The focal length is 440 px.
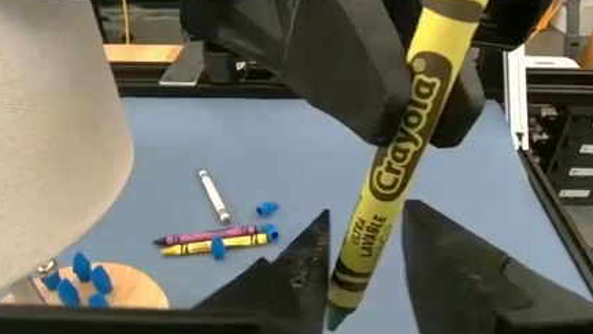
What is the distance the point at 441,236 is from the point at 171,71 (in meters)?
0.600

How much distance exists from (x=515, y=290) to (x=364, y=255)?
1.23 inches

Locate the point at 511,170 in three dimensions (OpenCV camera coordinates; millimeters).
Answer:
(235, 4, 474)

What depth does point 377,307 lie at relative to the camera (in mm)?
350

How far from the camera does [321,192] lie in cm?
45.3

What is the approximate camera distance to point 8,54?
0.138 m

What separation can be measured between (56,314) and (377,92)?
2.10 inches

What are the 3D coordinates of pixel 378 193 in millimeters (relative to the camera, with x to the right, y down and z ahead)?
(15, 5, 81)

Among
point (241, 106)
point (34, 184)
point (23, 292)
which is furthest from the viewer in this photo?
point (241, 106)

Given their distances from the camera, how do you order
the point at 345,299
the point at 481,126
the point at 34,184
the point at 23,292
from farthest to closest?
the point at 481,126 > the point at 23,292 > the point at 34,184 > the point at 345,299

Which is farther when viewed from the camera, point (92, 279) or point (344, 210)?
point (344, 210)

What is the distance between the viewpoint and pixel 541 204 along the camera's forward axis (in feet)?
1.430

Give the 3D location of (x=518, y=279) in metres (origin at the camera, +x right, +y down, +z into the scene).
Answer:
(0.033, 0.017, 0.066)

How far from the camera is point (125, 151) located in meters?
0.210

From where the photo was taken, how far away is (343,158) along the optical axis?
497 millimetres

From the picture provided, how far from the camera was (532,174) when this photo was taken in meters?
0.467

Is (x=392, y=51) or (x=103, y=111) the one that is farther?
(x=103, y=111)

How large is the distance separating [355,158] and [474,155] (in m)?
0.135

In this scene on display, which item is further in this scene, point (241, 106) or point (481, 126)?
point (241, 106)

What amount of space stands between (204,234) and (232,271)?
1.82 inches

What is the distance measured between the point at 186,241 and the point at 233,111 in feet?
0.739

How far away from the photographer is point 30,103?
0.150 metres

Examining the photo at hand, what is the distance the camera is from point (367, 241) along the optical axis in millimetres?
87
